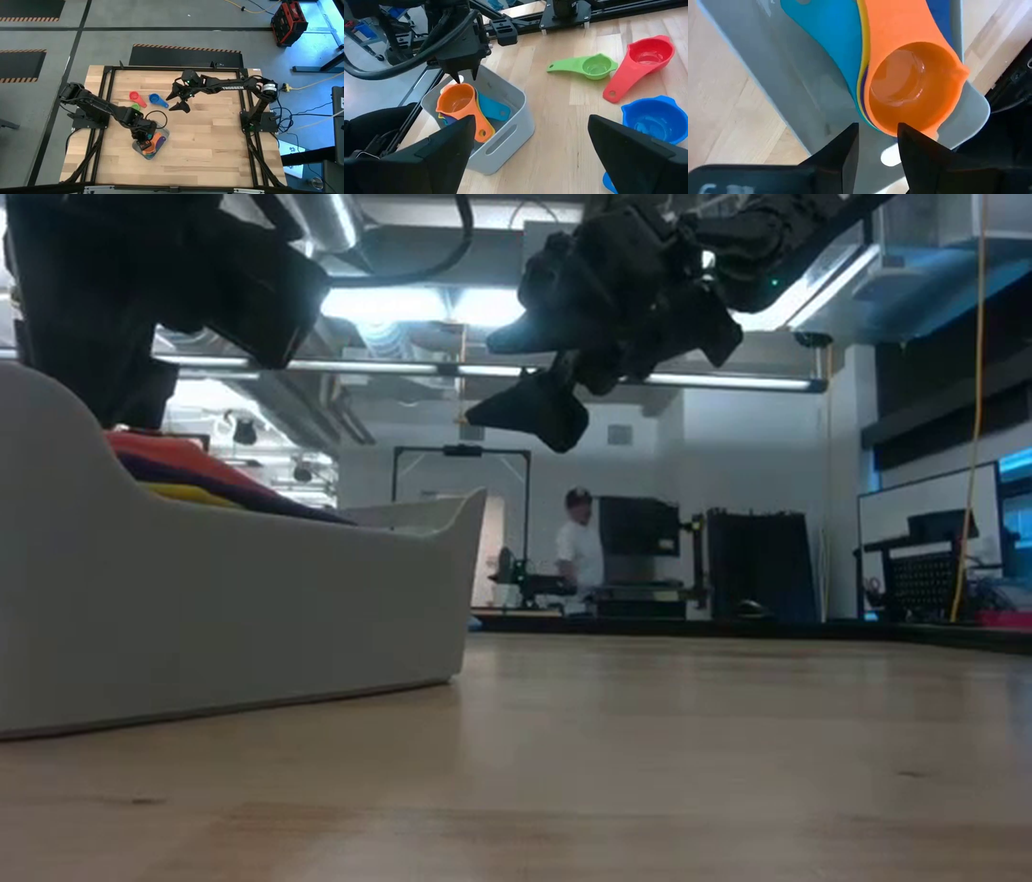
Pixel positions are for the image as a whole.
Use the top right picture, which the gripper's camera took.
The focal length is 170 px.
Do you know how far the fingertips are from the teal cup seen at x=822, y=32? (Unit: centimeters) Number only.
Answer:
6.7
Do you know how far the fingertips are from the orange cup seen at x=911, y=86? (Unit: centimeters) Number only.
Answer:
5.7
